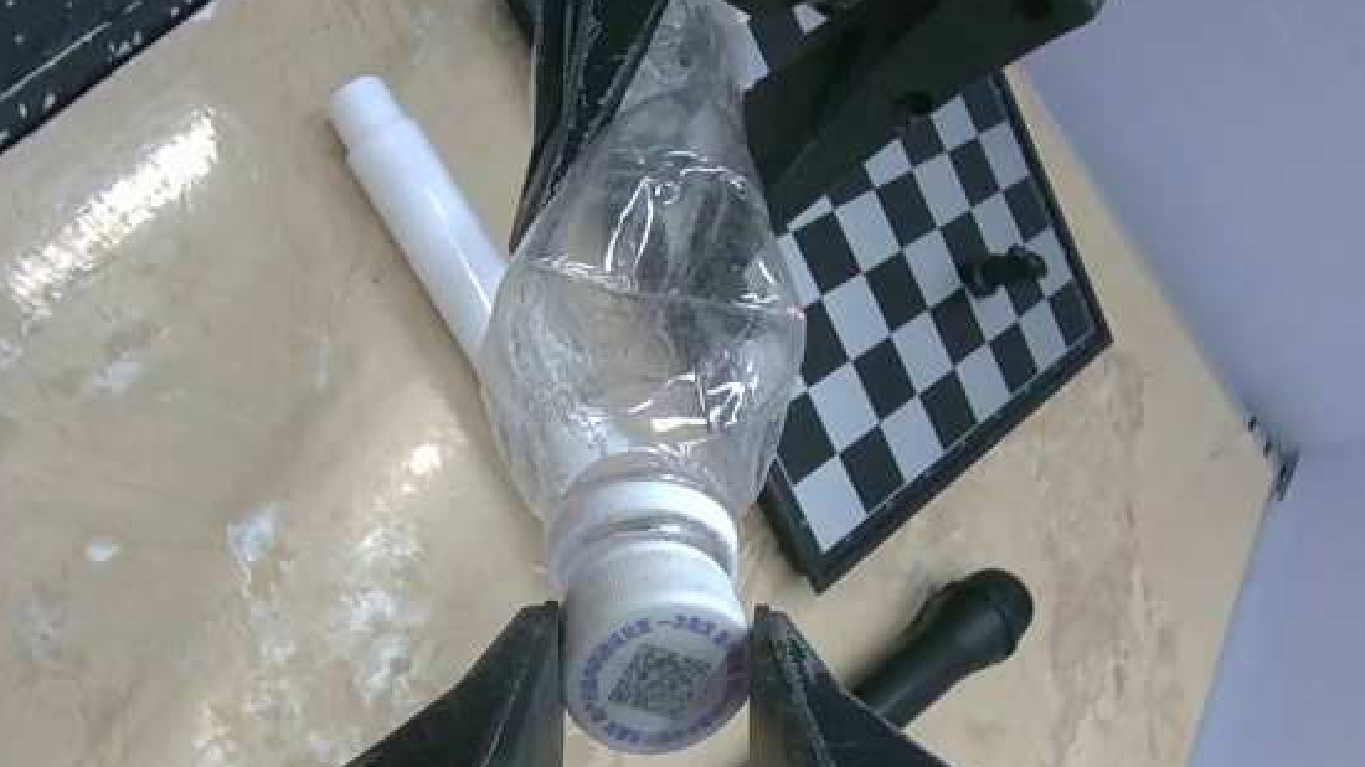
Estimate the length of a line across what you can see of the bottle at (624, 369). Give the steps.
Physical size ≈ 5.7 cm
Edge pixels: (482, 346), (788, 396)
Size in the image = √((788 − 482)² + (396 − 346)²) = 310 px
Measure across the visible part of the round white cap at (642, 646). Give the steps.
Physical size ≈ 2.6 cm
Edge pixels: (564, 646), (748, 646)
Size in the image = 748 − 564 = 184 px
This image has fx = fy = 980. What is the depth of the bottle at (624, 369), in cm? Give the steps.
Depth = focal length × physical size / size in the image = 980 × 5.7 / 310 = 18.0 cm
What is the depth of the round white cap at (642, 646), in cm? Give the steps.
Depth = focal length × physical size / size in the image = 980 × 2.6 / 184 = 13.8 cm
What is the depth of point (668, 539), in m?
0.147
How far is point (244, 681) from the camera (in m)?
0.340
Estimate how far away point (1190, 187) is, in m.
0.706
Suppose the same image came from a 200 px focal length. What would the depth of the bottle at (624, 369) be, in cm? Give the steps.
Depth = focal length × physical size / size in the image = 200 × 5.7 / 310 = 3.7 cm
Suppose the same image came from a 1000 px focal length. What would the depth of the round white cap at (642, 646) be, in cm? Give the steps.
Depth = focal length × physical size / size in the image = 1000 × 2.6 / 184 = 14.1 cm
